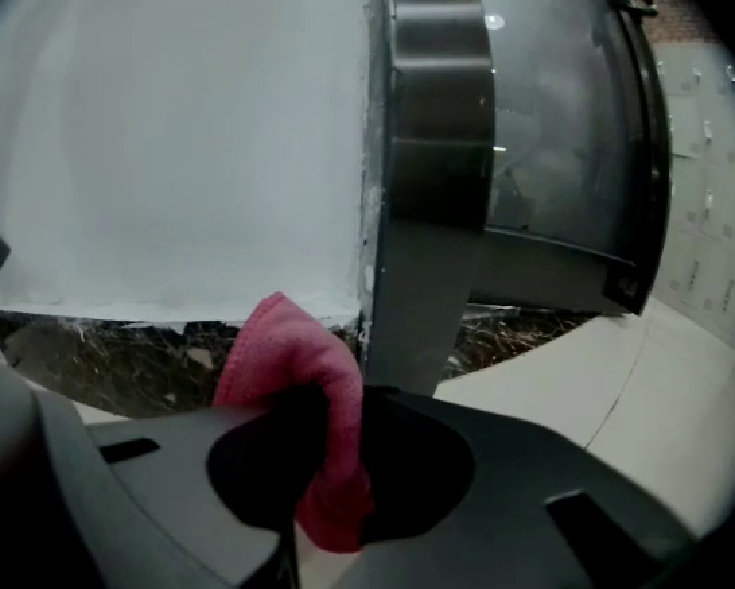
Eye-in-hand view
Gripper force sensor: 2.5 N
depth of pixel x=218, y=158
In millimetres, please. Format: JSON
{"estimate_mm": 90}
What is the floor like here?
The floor is pale and smooth, with a thin dark line across it.
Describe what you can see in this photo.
A gripper holds a pinkish-red cloth in front of a pale wall with a dark skirting along its bottom. To the right are a dark metal frame and a glass panel, with pale lockers beyond them. The floor is light-coloured.
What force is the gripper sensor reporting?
The gripper sensor is reporting 2.5 N.
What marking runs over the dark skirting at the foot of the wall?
It has thin, light veins like those in marble.
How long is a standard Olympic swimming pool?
A standard Olympic swimming pool is 50 metres long.
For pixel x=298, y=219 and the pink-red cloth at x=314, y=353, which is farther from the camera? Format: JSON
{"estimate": "pixel x=298, y=219"}
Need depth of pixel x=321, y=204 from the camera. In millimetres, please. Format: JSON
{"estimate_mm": 122}
